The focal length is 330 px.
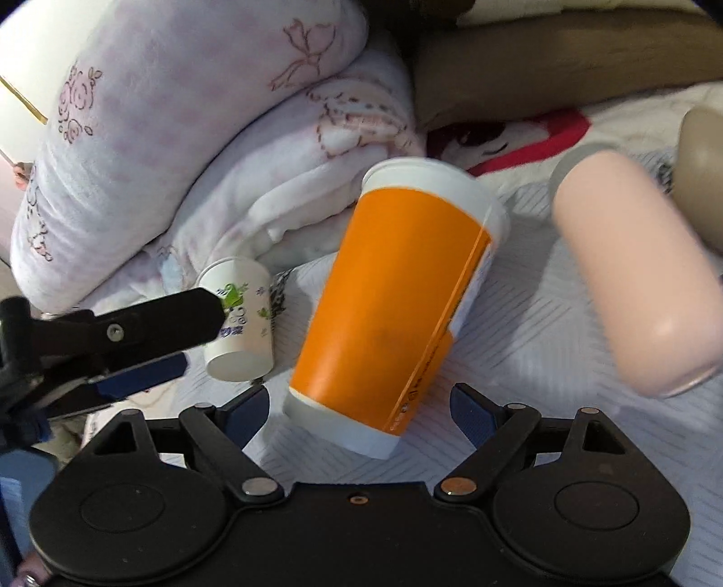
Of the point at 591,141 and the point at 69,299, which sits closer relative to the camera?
the point at 591,141

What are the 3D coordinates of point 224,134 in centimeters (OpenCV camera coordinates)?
(-10.9, -14.7, 23.2)

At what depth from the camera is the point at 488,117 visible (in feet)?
0.911

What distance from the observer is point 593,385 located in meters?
0.129

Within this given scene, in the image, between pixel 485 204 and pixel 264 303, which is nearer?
pixel 485 204

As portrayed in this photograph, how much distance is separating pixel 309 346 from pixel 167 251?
0.867 feet

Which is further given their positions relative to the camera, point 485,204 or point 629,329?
point 485,204

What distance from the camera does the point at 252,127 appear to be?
238mm

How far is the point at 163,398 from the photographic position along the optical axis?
380 mm

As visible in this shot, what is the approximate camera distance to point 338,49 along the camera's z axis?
0.217 m

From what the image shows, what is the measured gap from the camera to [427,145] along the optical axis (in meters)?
0.329

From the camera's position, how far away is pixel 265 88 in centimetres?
20.7

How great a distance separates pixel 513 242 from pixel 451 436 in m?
0.124

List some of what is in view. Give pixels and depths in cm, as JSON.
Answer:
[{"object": "grey patterned cloth", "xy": [519, 343], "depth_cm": 16.2}]

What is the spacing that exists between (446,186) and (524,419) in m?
0.119

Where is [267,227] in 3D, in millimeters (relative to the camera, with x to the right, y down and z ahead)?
(-75, -71, 265)

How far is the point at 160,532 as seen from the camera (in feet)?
0.129

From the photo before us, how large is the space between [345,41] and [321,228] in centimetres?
17.1
